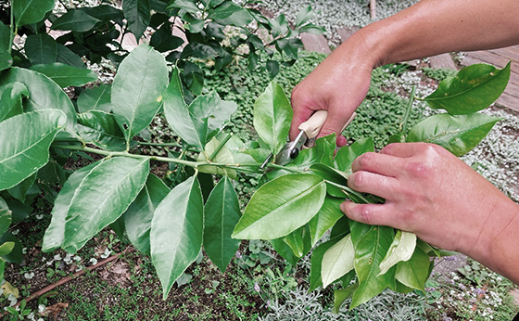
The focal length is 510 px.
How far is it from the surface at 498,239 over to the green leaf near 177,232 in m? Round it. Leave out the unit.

0.37

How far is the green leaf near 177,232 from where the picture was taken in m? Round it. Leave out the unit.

0.50

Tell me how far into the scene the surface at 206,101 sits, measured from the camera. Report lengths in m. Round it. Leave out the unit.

0.57

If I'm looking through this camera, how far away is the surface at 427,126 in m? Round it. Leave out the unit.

0.60

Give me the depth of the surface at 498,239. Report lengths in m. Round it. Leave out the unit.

0.59

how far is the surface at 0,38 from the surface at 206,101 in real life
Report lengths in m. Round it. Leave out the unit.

0.25

